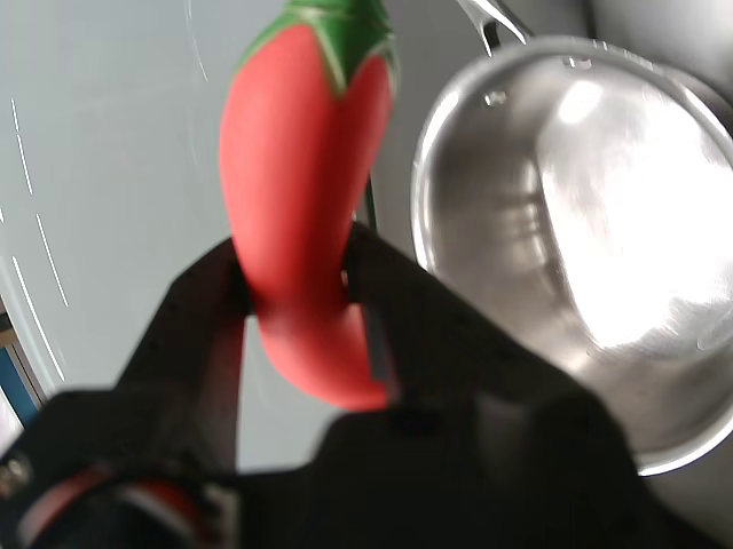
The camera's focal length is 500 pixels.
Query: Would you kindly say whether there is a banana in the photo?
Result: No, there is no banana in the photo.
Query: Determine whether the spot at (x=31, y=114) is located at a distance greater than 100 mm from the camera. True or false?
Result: true
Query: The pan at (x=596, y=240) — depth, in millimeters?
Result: 282 mm
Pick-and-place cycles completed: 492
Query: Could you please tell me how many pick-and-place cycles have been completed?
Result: 492 cycles
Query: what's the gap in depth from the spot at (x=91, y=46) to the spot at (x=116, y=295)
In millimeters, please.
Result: 66 mm
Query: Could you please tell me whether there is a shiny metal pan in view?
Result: Yes, there is a shiny metal pan on the right side of the photo.
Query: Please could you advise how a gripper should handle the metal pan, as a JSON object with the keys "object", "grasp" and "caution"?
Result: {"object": "metal pan", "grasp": "hold it firmly by the handle or rim", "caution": "keep it level and avoid scraping the smooth surface"}
